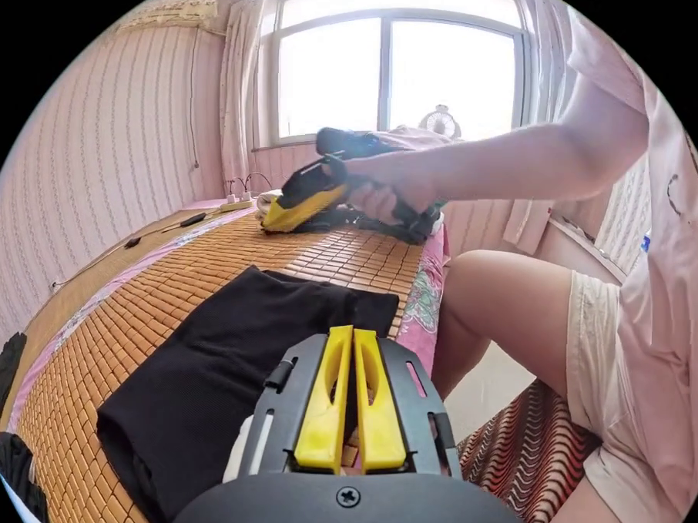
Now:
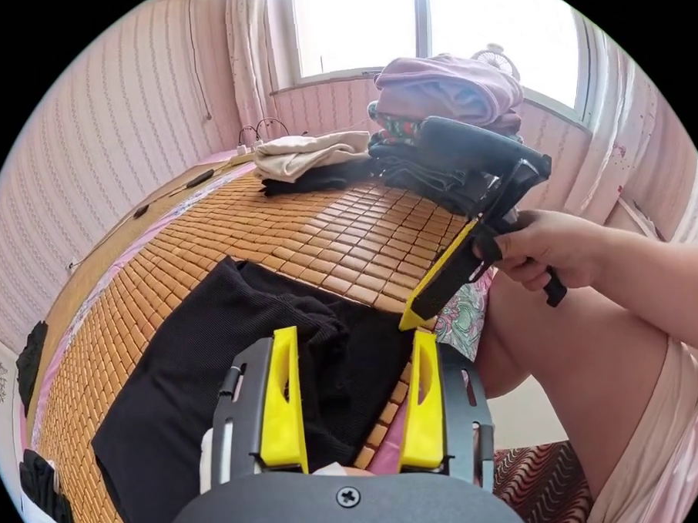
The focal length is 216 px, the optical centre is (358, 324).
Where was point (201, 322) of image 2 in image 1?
[240, 301]
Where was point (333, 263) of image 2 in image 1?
[332, 272]
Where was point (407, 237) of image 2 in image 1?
[380, 258]
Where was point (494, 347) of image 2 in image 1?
[452, 322]
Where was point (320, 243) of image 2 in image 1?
[319, 262]
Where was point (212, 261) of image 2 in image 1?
[232, 272]
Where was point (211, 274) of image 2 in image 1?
[243, 274]
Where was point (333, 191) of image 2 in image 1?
[320, 232]
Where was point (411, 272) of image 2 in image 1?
[386, 275]
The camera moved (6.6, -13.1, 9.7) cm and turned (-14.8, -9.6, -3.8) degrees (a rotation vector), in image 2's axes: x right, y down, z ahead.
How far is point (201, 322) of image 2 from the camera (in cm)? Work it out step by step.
Match in image 1: (240, 301)
Lens distortion: too large to triangulate
Estimated depth ≈ 23.2 cm
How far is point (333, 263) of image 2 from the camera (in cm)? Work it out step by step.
Match in image 1: (332, 272)
Lens distortion: small
With the camera's turn undone = (332, 272) rotated by (14.8, 9.6, 3.8) degrees = (374, 207)
Parallax in y = 207 - 263 = -56 px
Pixels from centre = 207 - 324 = -117 px
Depth = (focal length × move down - pixels from centre × move ahead) / parallax = (216 × (-13.1) - (-117) × 9.7) / (-56) = (-2829.6 - (-1134.9)) / (-56) = -1694.7 / (-56) = 30.3 cm
